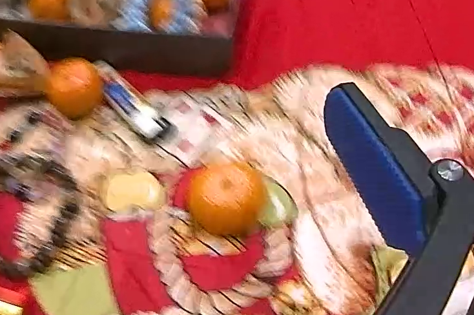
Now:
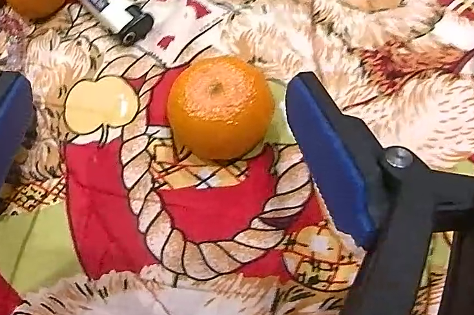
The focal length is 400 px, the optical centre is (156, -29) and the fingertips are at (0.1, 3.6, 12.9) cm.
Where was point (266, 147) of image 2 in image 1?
[260, 227]
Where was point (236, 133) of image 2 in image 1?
[240, 216]
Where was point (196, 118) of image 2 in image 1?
[212, 205]
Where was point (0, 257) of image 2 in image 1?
[47, 302]
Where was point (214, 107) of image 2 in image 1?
[225, 197]
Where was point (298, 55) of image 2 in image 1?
[287, 161]
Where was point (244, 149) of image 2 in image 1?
[244, 228]
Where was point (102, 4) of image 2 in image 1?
[132, 112]
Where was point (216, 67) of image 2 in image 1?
[226, 168]
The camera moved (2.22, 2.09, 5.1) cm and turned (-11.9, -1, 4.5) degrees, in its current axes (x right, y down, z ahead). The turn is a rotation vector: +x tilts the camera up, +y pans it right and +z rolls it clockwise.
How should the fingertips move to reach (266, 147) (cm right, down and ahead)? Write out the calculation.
Match in image 1: (260, 227)
Lens distortion: too large to triangulate
Depth ≈ 13.3 cm
Right of the camera ≈ 4.0 cm
Down from the camera ≈ 6.5 cm
From the fingertips = (right, down, depth) - fingertips = (4.0, 6.5, 13.3) - (0.1, 3.6, 12.9) = (3.9, 2.9, 0.4) cm
Between the fingers? no
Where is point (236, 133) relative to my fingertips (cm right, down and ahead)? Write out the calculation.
Match in image 1: (240, 216)
Lens distortion: too large to triangulate
Depth ≈ 12.3 cm
Right of the camera ≈ 2.7 cm
Down from the camera ≈ 5.4 cm
From the fingertips = (right, down, depth) - fingertips = (2.7, 5.4, 12.3) - (0.1, 3.6, 12.9) = (2.6, 1.8, -0.6) cm
Between the fingers? maybe
